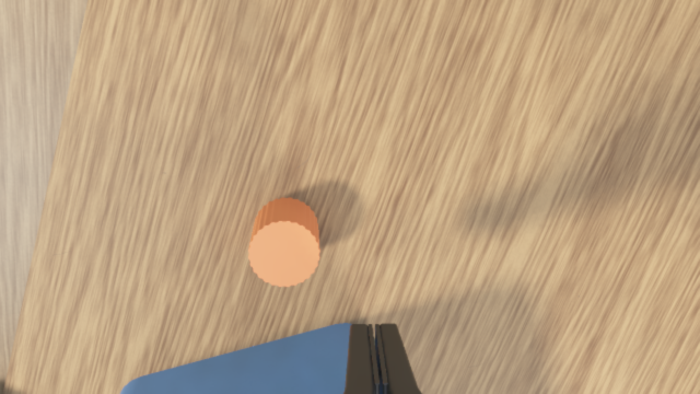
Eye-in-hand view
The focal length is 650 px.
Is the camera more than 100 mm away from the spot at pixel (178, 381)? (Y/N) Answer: Y
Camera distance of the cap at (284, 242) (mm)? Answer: Depth: 197 mm.
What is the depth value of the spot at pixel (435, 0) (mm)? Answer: Somewhere near 201 mm.
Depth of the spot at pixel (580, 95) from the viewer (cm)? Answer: Roughly 21.4 cm from the viewpoint.
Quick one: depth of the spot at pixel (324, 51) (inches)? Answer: Looks like 8.0 in.
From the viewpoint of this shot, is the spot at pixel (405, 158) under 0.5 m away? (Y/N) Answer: Y
